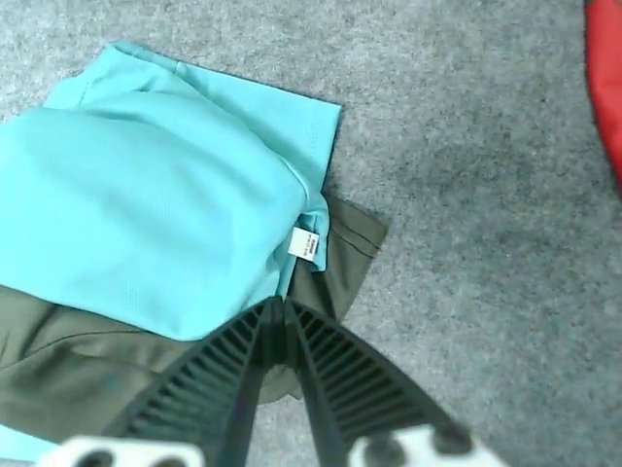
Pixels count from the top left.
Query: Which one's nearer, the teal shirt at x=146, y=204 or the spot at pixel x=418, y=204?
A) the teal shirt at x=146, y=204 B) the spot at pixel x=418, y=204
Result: A
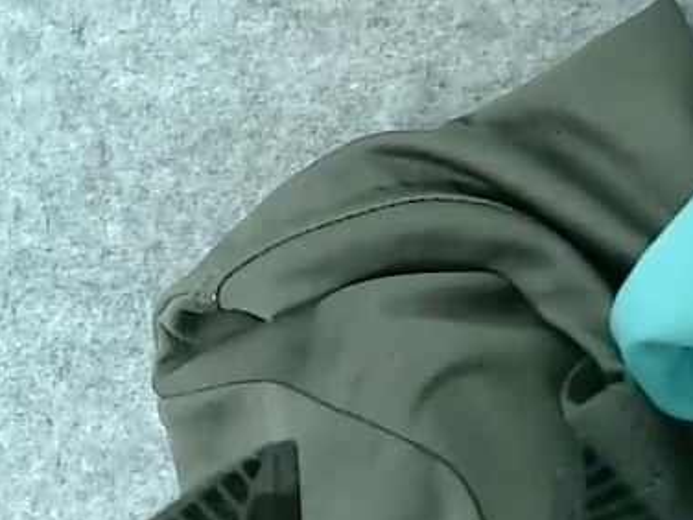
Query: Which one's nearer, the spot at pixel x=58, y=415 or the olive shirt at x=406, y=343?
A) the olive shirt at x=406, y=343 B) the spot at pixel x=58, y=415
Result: A
